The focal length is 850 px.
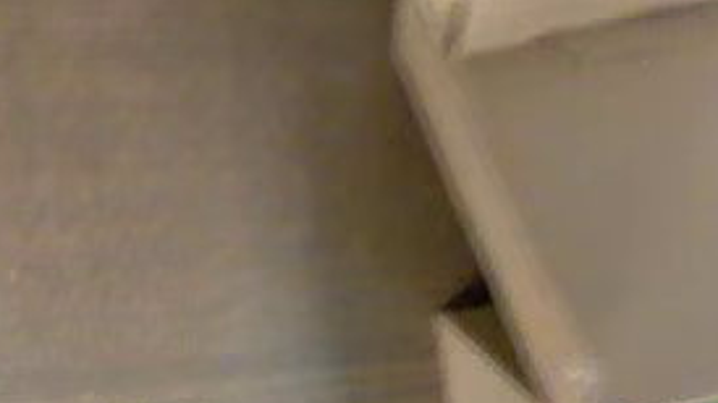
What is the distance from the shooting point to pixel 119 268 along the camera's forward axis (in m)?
0.299

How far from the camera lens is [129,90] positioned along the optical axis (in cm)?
28.7

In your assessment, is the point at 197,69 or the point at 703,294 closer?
the point at 703,294

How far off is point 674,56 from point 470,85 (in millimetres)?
65

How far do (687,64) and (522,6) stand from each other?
2.09 inches

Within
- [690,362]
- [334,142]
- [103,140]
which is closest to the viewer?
[690,362]

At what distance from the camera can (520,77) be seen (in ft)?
0.944

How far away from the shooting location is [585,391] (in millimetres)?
225

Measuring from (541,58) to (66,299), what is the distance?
0.183 meters

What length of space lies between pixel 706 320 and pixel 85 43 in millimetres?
202

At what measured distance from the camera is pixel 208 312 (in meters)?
0.310

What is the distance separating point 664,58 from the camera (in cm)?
29.4

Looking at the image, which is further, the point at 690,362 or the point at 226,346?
the point at 226,346

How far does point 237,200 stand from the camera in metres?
0.304

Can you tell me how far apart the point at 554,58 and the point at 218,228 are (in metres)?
0.127

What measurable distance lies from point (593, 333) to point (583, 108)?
78mm

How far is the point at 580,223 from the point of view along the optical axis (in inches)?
9.81

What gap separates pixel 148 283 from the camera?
11.91 inches

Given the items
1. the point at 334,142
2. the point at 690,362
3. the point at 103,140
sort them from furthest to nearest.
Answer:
the point at 334,142 → the point at 103,140 → the point at 690,362

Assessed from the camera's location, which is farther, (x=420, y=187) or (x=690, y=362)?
(x=420, y=187)

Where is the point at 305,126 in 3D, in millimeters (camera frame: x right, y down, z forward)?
(-20, -27, 305)

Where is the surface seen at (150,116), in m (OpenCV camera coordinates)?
(-0.073, -0.030, 0.291)

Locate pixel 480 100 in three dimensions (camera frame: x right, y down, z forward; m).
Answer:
(0.037, -0.032, 0.281)
